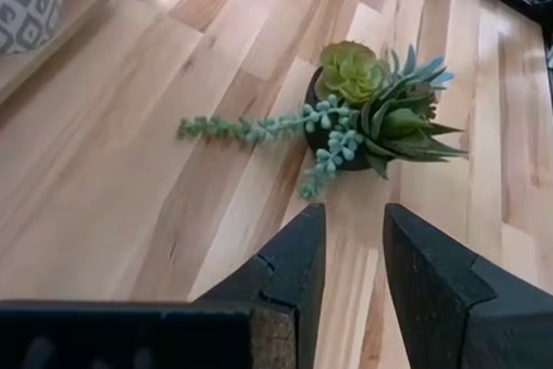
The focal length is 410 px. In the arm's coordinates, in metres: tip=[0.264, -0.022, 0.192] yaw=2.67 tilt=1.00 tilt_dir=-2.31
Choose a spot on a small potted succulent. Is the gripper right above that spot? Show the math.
Small potted succulent: pixel (362, 121)
Going straight down, the gripper lands at: (218, 344)
Error right in the image ≈ 0.073 m
Error up in the image ≈ 0.146 m
Image right, in the arm's axes = (cos(yaw), sin(yaw)) = (cos(2.67), sin(2.67)) = (-0.891, 0.454)
Image up, in the arm's axes = (-sin(yaw), cos(yaw)) = (-0.454, -0.891)
Move = error right × image right + error up × image up = 0.073 × (-0.891, 0.454) + 0.146 × (-0.454, -0.891) = (-0.131, -0.097) m
New position = tip + move = (0.264, -0.022) + (-0.131, -0.097) = (0.133, -0.119) m
Distance to move = √((-0.131)² + (-0.097)²) = 0.163 m
Lined up (within 0.02 m)? 0.163 ≥ 0.02, so no
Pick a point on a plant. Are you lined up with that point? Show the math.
Plant: pixel (354, 71)
Going straight down, the gripper lands at: (218, 344)
Error right in the image ≈ 0.068 m
Error up in the image ≈ 0.197 m
Image right, in the arm's axes = (cos(yaw), sin(yaw)) = (cos(2.67), sin(2.67)) = (-0.891, 0.454)
Image up, in the arm's axes = (-sin(yaw), cos(yaw)) = (-0.454, -0.891)
Move = error right × image right + error up × image up = 0.068 × (-0.891, 0.454) + 0.197 × (-0.454, -0.891) = (-0.150, -0.145) m
New position = tip + move = (0.264, -0.022) + (-0.150, -0.145) = (0.114, -0.167) m
Distance to move = √((-0.150)² + (-0.145)²) = 0.209 m
Lined up (within 0.02 m)? 0.209 ≥ 0.02, so no
